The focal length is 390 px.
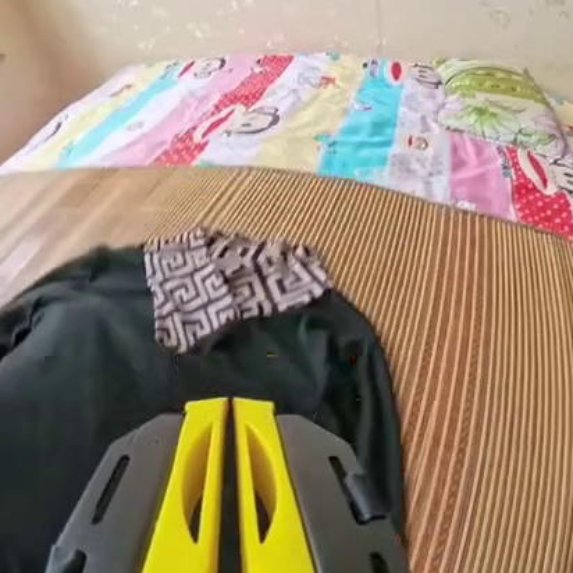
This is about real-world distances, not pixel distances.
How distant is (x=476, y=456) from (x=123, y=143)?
85.0cm

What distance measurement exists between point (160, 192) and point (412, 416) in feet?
1.647

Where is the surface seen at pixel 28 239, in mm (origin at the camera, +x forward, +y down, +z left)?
(582, -106, 426)

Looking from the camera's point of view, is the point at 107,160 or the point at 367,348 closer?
the point at 367,348

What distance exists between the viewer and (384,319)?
0.404 meters

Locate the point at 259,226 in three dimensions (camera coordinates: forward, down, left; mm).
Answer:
(526, -81, 34)

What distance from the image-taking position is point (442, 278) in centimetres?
44.5

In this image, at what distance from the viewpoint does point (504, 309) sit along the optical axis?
1.363 ft

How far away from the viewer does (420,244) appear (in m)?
0.490

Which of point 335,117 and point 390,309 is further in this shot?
point 335,117

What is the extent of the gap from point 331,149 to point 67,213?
460 mm

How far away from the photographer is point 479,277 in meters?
0.446

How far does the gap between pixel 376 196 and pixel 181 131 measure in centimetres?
45.3

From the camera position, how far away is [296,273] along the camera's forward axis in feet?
1.417

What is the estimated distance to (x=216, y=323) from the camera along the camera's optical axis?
38.1cm

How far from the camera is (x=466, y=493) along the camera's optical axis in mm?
270

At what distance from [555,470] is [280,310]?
30.0cm

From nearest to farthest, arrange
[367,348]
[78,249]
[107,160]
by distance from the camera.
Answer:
[367,348], [78,249], [107,160]

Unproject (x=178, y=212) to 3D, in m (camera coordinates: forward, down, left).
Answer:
(0.568, -0.114, 0.153)

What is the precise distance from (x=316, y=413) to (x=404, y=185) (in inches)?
15.98

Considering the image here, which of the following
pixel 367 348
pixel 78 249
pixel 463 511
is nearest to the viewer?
pixel 463 511

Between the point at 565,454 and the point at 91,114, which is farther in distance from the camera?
the point at 91,114

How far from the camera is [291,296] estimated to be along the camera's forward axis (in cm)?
40.6
